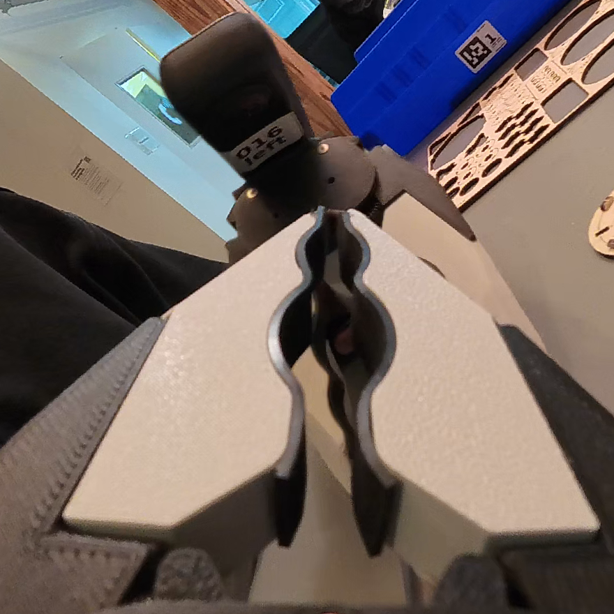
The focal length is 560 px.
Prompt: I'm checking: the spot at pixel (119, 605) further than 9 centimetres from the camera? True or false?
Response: False

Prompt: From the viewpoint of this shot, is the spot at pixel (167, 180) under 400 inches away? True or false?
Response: True

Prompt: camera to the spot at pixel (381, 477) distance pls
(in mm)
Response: 72 millimetres or so.

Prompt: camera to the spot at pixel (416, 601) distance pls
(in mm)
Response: I'd estimate 196 millimetres.

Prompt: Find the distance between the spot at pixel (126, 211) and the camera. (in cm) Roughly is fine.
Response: It's roughly 422 centimetres from the lens.

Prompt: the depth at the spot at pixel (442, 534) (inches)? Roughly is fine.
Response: Depth: 3 inches.

